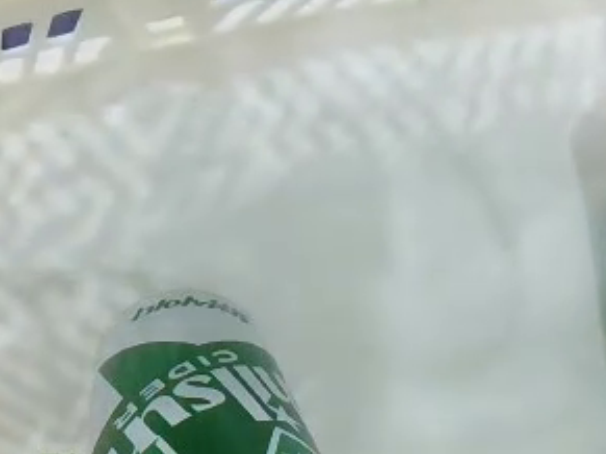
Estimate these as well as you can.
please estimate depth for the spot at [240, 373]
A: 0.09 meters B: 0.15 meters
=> B
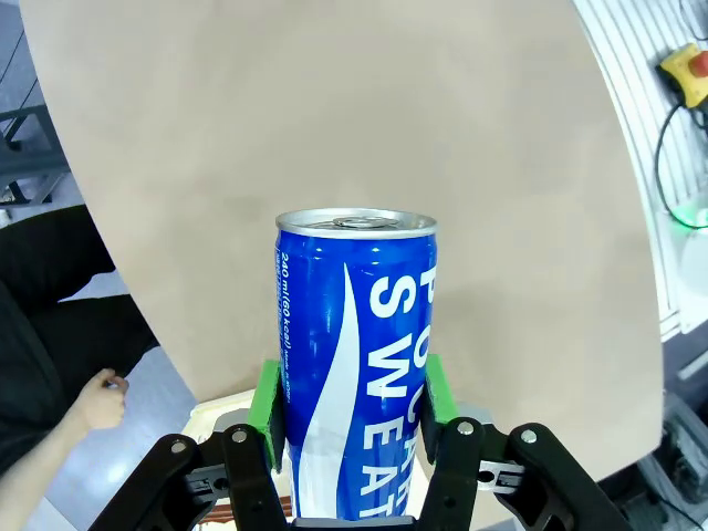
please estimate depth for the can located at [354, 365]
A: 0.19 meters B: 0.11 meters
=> B
